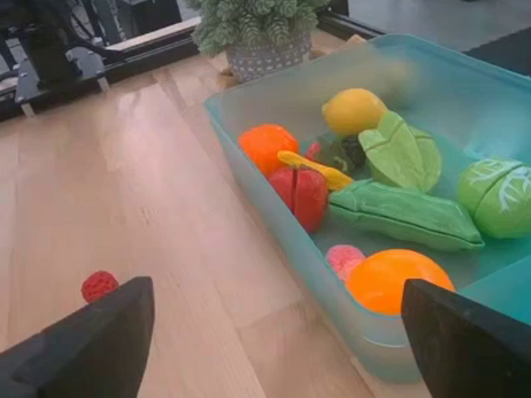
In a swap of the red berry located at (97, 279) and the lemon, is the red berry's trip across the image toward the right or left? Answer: Right.
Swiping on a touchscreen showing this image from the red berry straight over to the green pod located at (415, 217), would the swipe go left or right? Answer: Right.
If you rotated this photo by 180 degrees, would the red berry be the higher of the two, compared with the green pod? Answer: Yes.
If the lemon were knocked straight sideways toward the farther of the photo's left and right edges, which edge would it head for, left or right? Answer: Left.
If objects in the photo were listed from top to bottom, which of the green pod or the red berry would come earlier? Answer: The green pod.
